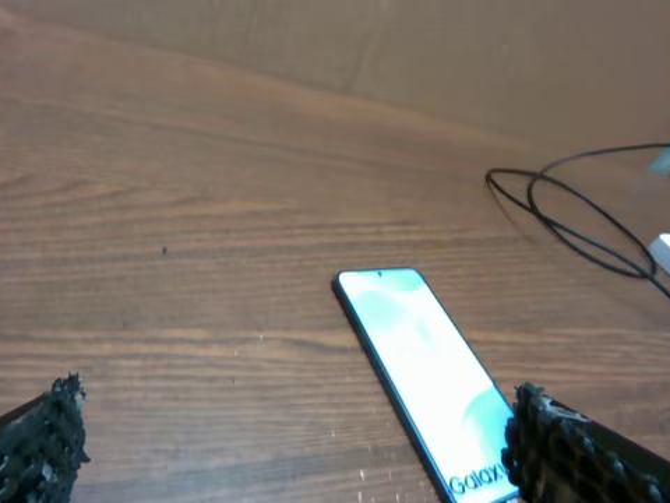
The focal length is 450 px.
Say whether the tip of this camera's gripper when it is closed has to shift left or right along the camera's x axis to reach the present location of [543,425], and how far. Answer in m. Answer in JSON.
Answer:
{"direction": "right", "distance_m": 0.047}

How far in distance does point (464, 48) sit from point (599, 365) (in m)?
0.429

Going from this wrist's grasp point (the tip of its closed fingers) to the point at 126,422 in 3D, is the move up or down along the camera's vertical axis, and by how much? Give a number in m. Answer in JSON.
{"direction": "down", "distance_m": 0.041}

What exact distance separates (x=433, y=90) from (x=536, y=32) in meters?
0.153

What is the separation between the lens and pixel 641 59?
71.7cm

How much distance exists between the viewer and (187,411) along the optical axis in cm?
20.6

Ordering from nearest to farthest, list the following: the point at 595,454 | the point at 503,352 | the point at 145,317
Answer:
the point at 595,454 < the point at 145,317 < the point at 503,352

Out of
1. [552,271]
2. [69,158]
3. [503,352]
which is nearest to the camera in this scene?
[69,158]

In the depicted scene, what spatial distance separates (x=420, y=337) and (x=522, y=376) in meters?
0.085

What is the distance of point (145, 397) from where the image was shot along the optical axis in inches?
8.00

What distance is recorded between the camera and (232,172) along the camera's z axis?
36.1cm

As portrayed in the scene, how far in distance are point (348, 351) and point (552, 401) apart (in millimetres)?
190

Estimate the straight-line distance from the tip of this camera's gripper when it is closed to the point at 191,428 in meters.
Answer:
0.130

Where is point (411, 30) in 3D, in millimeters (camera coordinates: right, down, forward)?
(92, -272, 563)

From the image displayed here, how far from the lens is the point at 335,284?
0.307 metres

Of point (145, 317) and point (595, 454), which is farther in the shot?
point (145, 317)

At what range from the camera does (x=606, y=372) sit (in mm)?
365

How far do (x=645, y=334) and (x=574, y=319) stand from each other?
0.086 meters

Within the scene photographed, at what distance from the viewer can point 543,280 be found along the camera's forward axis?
17.00 inches

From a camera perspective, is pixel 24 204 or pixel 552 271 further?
pixel 552 271

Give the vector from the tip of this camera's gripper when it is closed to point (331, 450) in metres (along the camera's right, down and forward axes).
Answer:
(0.006, 0.064, 0.128)

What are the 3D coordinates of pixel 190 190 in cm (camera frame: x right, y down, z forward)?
(-10.6, -4.4, 32.4)

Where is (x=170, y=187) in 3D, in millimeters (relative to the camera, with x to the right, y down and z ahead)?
(-118, -45, 317)

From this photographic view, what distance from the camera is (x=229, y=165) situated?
36.6cm

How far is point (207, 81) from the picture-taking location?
0.459 metres

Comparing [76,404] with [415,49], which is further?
[415,49]

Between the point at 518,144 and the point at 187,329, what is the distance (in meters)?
0.622
